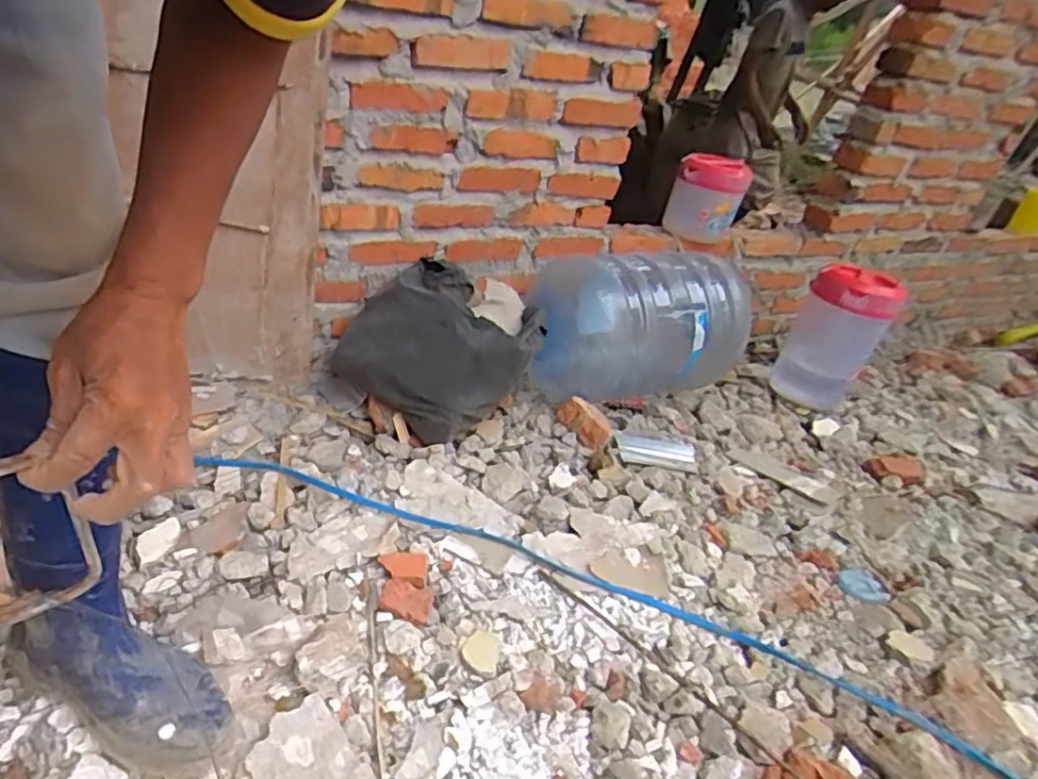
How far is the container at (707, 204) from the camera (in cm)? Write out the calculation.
Endpoints: (721, 156), (692, 242)
True size ≈ 18.6 cm
Size in pixels = √((721 − 692)² + (242 − 156)²) = 91 px
Focal length ≈ 660 px
Distance from the camera = focal length × true size ÷ size in pixels = 660 × 18.6 ÷ 91 = 134.9 cm
